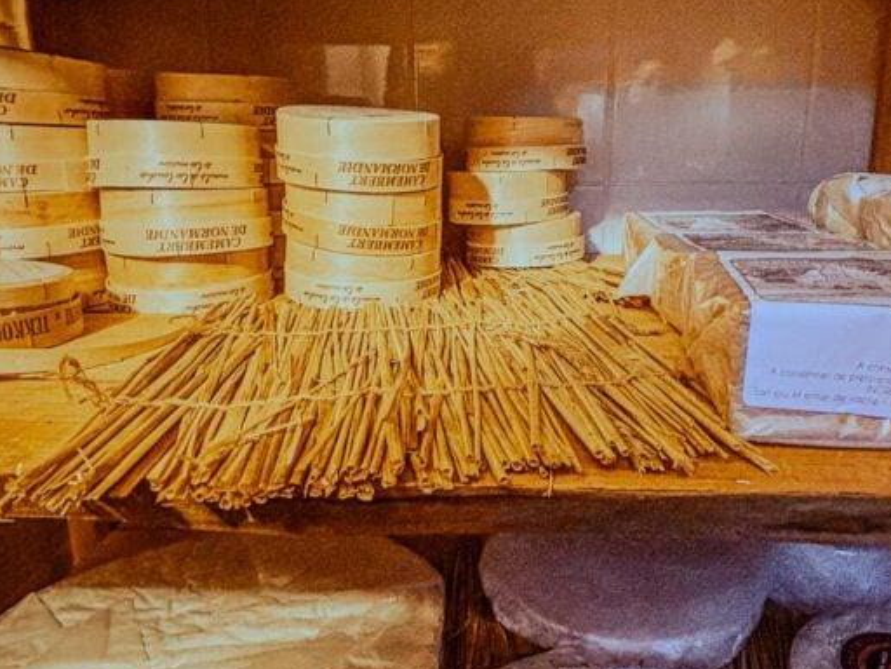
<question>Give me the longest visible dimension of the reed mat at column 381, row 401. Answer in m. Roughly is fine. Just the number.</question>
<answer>0.37</answer>
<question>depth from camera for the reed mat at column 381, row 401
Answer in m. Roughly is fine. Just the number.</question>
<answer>0.44</answer>
